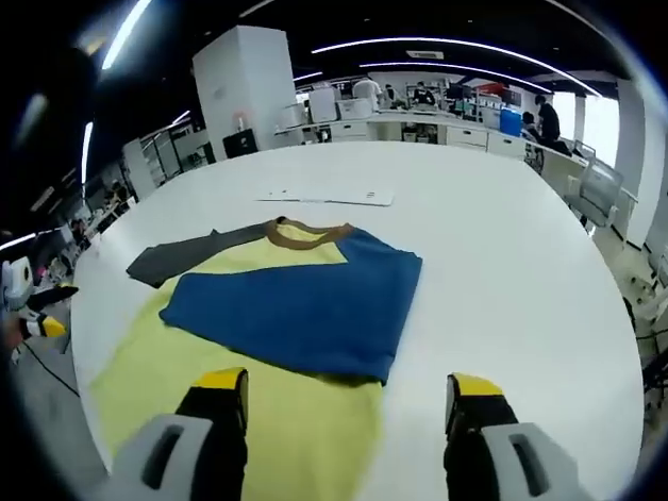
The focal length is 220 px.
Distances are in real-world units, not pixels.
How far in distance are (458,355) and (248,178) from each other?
2.465ft

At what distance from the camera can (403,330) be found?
184 millimetres

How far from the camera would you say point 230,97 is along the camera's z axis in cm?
210.4

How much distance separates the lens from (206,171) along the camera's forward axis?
110.7 centimetres

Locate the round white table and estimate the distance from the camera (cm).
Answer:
(502, 273), 21.3 cm

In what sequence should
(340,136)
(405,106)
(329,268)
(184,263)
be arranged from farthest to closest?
(405,106)
(340,136)
(184,263)
(329,268)

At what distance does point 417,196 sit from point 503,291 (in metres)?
0.252

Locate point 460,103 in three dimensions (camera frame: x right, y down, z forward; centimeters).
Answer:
(292.4, -360.5, 391.1)

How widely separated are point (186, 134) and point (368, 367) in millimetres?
6742

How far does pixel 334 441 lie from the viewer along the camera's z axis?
114mm

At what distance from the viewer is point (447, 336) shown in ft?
0.555

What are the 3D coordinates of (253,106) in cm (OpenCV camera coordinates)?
(-95.3, -171.7, 215.0)

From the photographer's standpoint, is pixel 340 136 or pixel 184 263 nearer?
pixel 184 263

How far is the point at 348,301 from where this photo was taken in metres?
0.212

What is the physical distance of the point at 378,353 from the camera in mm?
161

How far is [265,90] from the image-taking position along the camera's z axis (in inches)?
88.06

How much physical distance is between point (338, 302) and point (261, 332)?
0.081 metres

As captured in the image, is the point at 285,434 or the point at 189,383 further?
the point at 189,383
